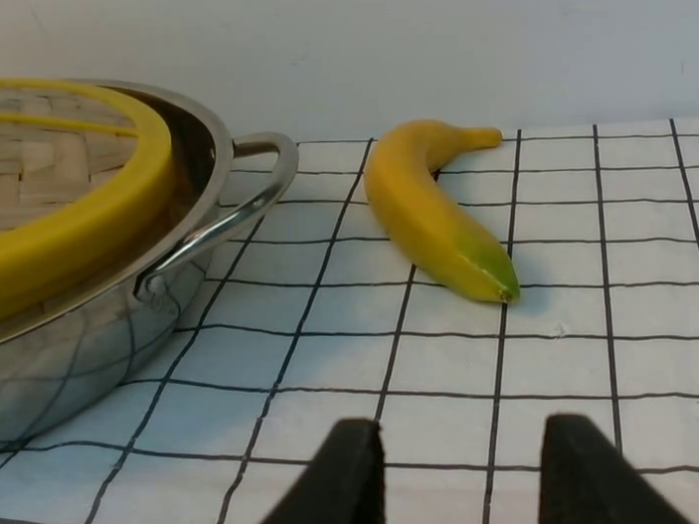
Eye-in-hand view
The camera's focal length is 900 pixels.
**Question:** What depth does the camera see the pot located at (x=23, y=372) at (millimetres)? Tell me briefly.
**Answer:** 332 mm or so.

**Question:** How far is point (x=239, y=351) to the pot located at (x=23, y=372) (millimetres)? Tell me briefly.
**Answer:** Best guess: 93 mm.

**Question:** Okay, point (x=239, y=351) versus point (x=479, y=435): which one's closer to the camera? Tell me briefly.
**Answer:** Looks like point (x=479, y=435).

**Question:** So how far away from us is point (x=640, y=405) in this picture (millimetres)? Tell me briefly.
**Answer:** Estimated at 328 mm.

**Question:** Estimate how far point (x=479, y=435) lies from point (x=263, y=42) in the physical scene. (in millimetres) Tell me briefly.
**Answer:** Around 313 mm, point to point.

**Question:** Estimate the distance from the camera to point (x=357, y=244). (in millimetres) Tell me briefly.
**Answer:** 462 mm, roughly.

